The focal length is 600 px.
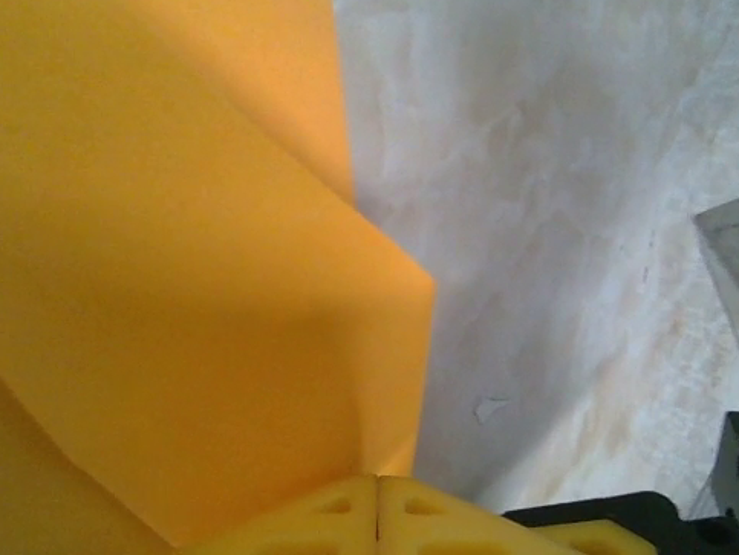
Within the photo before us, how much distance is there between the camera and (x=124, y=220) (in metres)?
0.072

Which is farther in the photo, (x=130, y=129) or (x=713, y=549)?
(x=713, y=549)

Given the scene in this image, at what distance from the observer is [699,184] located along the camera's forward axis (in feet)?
0.878

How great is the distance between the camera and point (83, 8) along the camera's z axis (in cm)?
6.5

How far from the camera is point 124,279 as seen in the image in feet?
0.241

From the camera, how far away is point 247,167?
84 mm

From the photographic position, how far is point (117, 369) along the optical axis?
7.5 centimetres

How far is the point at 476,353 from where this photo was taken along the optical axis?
143 mm

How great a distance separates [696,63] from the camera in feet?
0.758

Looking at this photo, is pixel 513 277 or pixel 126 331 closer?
pixel 126 331

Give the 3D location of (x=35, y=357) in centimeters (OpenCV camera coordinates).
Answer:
(-3.7, 0.9, 6.7)

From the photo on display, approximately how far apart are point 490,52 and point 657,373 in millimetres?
200

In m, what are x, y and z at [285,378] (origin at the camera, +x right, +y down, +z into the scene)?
(-0.013, 0.016, 0.096)

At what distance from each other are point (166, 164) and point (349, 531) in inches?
1.99

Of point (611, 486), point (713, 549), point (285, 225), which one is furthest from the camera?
point (611, 486)

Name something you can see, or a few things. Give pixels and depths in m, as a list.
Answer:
- paper (170, 222): 0.077 m

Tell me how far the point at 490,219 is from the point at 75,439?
9.6 centimetres
